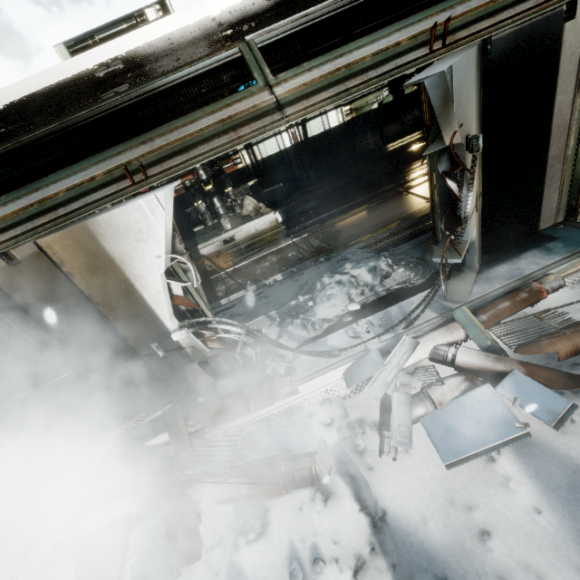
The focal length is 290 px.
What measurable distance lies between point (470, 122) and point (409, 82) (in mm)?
1098

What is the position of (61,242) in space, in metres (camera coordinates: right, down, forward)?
(-2.09, -0.43, 2.65)

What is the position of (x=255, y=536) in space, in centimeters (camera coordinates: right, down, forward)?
(-32, 227, 266)

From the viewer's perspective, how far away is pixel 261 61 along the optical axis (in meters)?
3.25

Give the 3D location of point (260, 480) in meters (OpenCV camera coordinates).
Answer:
(-0.30, 1.93, 2.94)

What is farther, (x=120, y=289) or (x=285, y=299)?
(x=285, y=299)

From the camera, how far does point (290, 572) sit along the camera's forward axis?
239cm

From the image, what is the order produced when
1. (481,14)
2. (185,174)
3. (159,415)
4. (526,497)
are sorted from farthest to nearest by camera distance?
(185,174), (159,415), (481,14), (526,497)

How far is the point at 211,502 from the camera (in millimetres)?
3143

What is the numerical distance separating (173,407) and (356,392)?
2.35 m

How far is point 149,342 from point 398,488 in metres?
3.04

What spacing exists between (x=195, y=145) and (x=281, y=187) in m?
7.45

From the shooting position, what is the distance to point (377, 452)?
3.06 metres

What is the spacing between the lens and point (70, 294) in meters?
3.32

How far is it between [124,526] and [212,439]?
1.17m

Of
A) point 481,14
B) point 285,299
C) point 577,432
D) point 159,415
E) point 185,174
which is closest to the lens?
point 577,432

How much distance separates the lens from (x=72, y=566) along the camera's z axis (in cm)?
318

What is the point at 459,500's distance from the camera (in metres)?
2.60

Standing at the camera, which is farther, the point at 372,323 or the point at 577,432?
the point at 372,323

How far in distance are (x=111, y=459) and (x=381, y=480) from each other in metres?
3.40

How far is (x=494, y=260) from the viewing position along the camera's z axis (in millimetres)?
4277

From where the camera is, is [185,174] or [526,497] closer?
[526,497]

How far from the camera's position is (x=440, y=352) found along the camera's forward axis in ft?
11.3
